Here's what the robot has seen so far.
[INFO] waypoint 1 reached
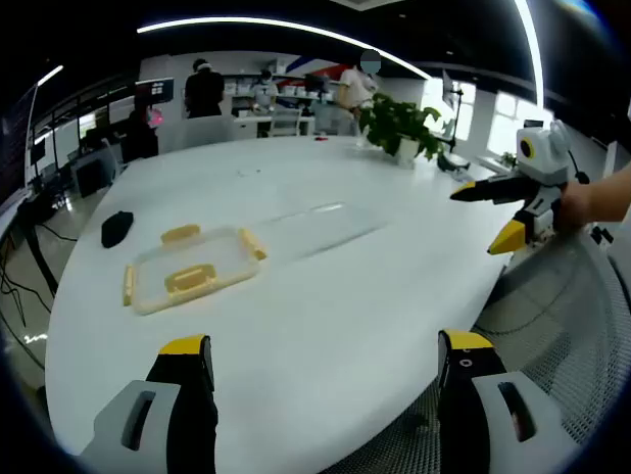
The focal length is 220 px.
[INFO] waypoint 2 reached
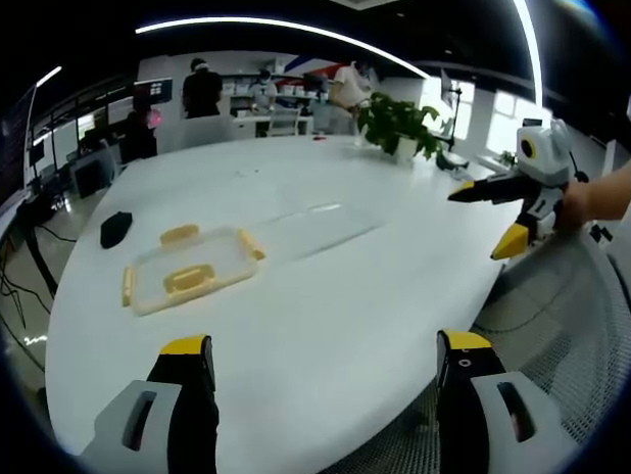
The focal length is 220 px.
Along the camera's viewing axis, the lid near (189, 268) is 19.9 centimeters out.
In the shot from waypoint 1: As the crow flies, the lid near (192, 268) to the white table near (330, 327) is 15.4 centimeters.
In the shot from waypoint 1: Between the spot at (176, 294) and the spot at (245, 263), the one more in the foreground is the spot at (176, 294).
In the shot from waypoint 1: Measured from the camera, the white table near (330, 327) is 20.1 centimeters away.
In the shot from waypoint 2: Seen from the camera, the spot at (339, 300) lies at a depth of 23.1 centimeters.
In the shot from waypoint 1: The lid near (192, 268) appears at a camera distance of 20.0 centimeters.
